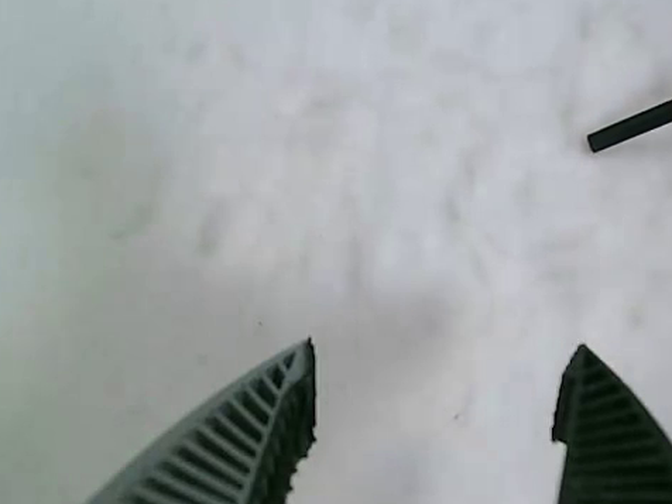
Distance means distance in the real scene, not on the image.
Can you estimate how far point (226, 314) is from point (110, 27)? A rough figure will do. Reply in plain English.
A string stretched from point (110, 27) to point (226, 314) would measure 85 millimeters.
Say how far point (10, 92) is from point (229, 266). A rough figure will do. Reply in plain English.
As the crow flies, point (10, 92) to point (229, 266) is 80 millimeters.
In three-dimensional space, how far apart are point (157, 428) and point (194, 261)? A rough figure will do. Reply in plain English.
The actual distance between point (157, 428) and point (194, 261) is close to 41 millimeters.
Tell me the distance from the camera to point (194, 261). A rough figure will do. Reply in plain English.
Point (194, 261) is at a depth of 160 millimeters.
I want to know how far point (226, 314) is from the camera. A rough figure will do. Reply in plain English.
The camera's distance to point (226, 314) comes out to 157 millimeters.
What's the depth to point (157, 428)? A rough figure will do. Reply in plain English.
Seen from the camera, point (157, 428) lies at a depth of 155 millimeters.
How far does the camera sit from point (10, 92)? A rough figure will do. Reply in plain English.
Point (10, 92) sits 176 millimeters from the camera.
Give me the depth of point (304, 120). A rough figure will do. Reply in plain English.
Point (304, 120) has a depth from the camera of 162 millimeters.
